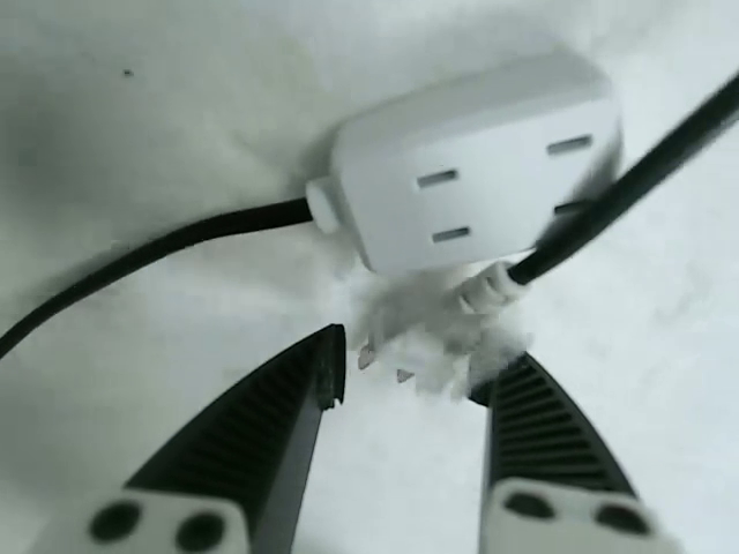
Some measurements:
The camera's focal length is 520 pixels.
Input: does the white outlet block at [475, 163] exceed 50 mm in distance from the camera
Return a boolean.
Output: true
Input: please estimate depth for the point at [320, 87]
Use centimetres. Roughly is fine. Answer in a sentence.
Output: From the viewpoint of this photo, the point at [320, 87] is 10 cm away.
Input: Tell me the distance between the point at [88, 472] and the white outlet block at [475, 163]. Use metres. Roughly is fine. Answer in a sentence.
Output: Taking depth into account, the point at [88, 472] and the white outlet block at [475, 163] are 0.17 m apart.
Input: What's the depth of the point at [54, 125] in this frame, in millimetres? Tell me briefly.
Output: The depth of the point at [54, 125] is 106 mm.
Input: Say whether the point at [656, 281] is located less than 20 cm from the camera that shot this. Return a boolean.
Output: true
